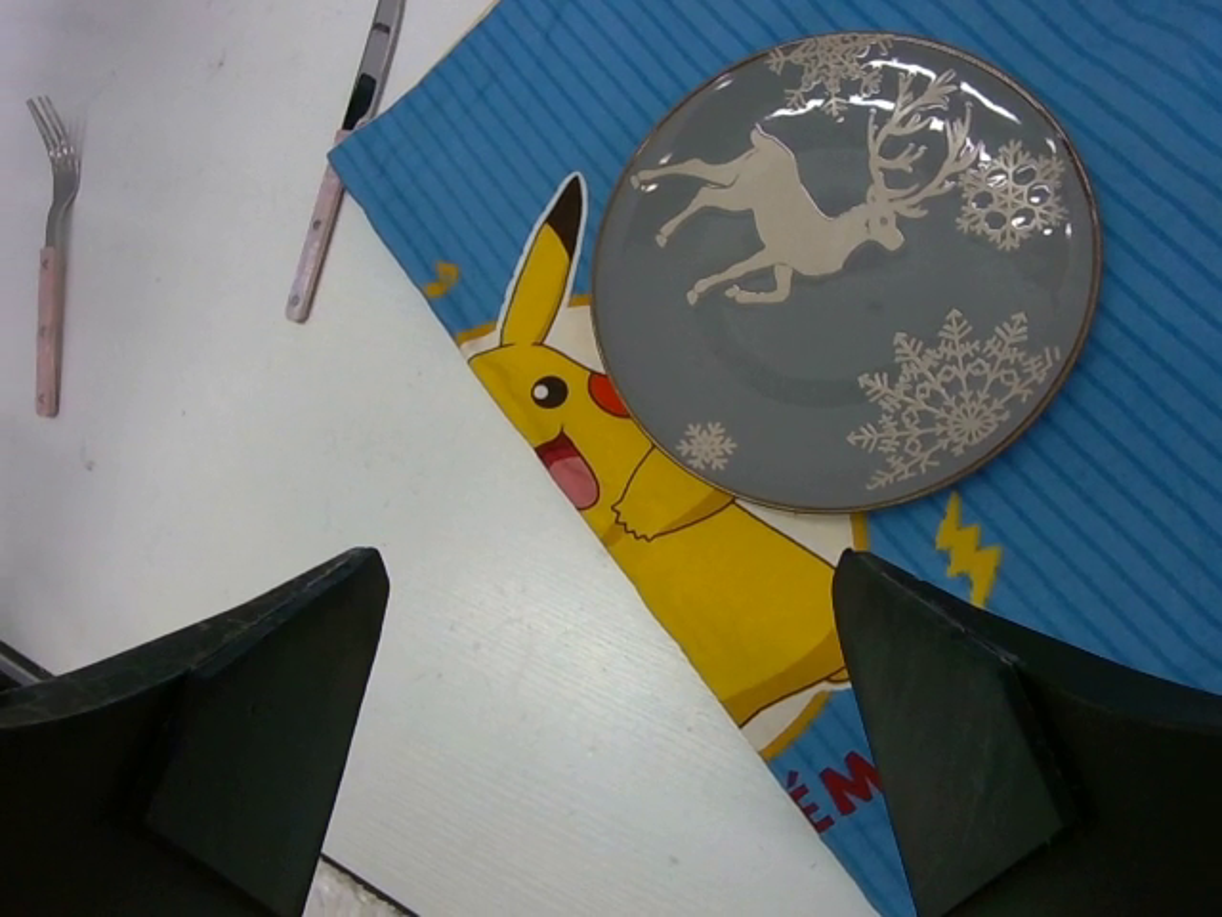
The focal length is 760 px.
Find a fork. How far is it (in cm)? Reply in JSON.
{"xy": [62, 151], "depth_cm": 51.9}
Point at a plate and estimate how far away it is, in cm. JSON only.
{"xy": [846, 256], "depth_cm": 33.6}
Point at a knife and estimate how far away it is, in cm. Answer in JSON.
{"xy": [384, 33], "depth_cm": 43.6}
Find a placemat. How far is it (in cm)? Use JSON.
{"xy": [1083, 535], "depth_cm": 30.2}
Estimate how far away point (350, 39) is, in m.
0.446
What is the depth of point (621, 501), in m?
0.367
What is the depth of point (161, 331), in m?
0.479
